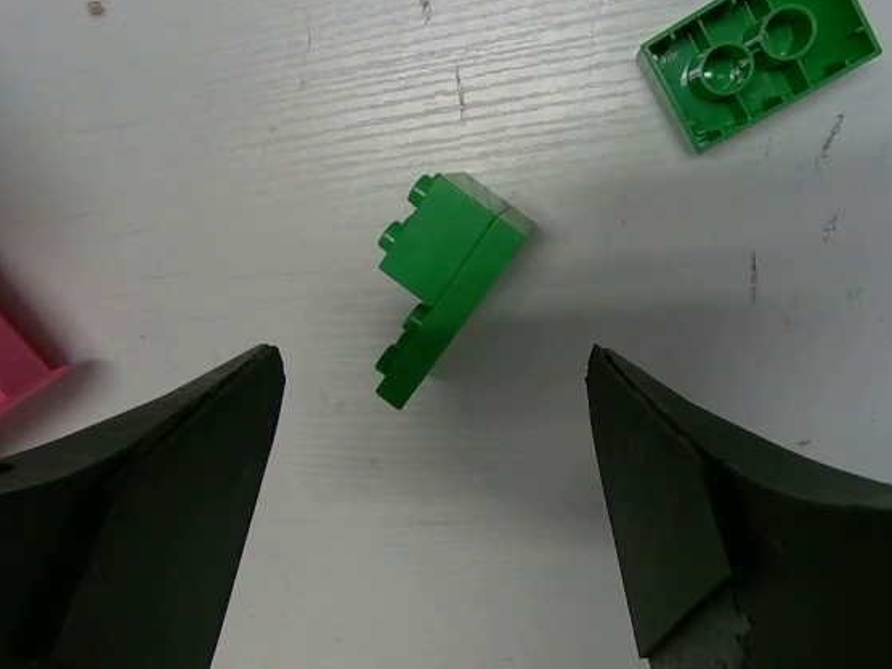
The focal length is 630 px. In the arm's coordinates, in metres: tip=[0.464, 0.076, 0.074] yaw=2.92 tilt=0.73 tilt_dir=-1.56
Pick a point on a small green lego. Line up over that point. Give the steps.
Small green lego: pixel (448, 252)
Spot straight below the gripper: (459, 335)
Error right in the image ≈ -0.003 m
Error up in the image ≈ 0.024 m
Image right, in the arm's axes = (cos(yaw), sin(yaw)) = (cos(2.92), sin(2.92)) = (-0.976, 0.220)
Image up, in the arm's axes = (-sin(yaw), cos(yaw)) = (-0.220, -0.976)
Move = error right × image right + error up × image up = -0.003 × (-0.976, 0.220) + 0.024 × (-0.220, -0.976) = (-0.002, -0.024) m
New position = tip + move = (0.464, 0.076) + (-0.002, -0.024) = (0.462, 0.052) m
Length of the move = √((-0.002)² + (-0.024)²) = 0.024 m
Lined up to begin with (within 0.02 m)? 0.024 ≥ 0.02, so no
